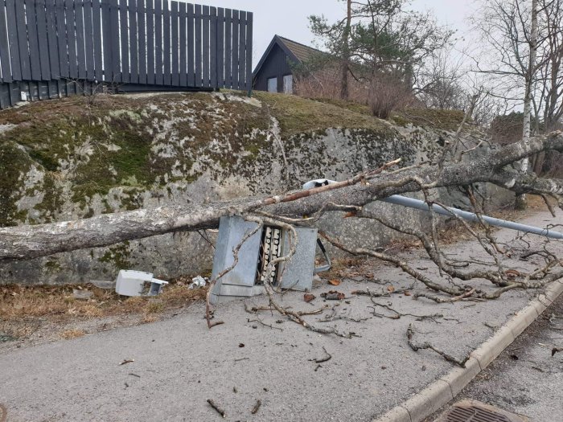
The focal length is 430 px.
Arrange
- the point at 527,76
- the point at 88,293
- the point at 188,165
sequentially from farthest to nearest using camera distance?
the point at 527,76 → the point at 188,165 → the point at 88,293

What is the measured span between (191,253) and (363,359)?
3.53 meters

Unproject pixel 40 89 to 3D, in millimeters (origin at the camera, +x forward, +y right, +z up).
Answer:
(7117, -3949, 1991)

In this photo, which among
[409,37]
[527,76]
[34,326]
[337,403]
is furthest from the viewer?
[409,37]

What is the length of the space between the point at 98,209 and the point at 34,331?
6.53ft

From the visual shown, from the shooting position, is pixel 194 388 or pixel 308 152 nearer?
pixel 194 388

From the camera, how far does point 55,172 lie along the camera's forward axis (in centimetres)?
593

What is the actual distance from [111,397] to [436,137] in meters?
9.04

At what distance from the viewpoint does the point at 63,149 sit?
612cm

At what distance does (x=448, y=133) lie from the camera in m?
10.4

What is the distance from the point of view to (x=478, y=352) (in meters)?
3.90

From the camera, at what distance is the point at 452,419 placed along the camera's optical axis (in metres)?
3.14

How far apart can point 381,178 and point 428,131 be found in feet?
13.8

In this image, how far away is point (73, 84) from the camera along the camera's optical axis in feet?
24.6

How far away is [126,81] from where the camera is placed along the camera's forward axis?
7.86m

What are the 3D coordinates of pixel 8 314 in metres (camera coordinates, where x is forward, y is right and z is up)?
(4.78, -3.00, -1.14)

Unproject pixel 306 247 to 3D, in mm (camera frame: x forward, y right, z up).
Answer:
(5707, 333, -486)

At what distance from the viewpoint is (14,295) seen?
5145mm

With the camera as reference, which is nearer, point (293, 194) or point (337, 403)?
point (337, 403)

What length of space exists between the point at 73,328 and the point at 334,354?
277cm

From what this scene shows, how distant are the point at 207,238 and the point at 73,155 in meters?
2.23

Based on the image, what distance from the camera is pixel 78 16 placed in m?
7.22

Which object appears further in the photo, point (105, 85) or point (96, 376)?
point (105, 85)
